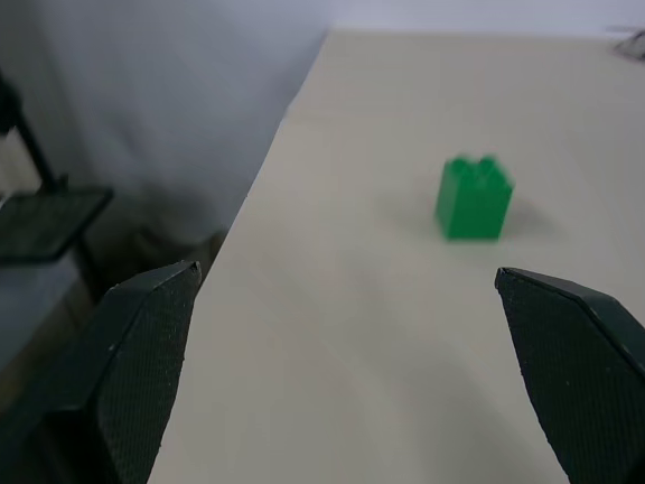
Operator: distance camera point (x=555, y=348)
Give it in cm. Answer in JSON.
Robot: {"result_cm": 7.9}
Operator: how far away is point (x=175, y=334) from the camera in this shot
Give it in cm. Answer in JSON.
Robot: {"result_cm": 8.4}
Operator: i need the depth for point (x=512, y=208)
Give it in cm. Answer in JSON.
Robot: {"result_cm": 29.1}
